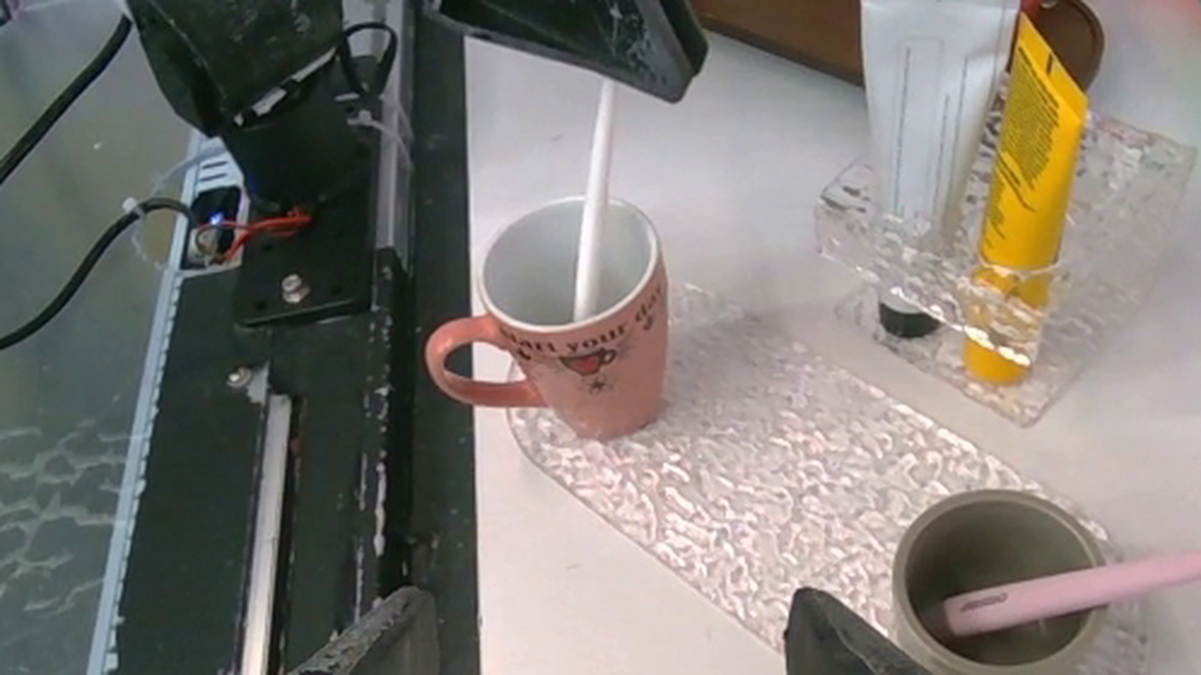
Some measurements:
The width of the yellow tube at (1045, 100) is 2.7 cm.
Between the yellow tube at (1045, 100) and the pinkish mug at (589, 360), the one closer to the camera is the yellow tube.
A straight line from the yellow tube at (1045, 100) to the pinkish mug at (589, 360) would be 17.3 cm long.
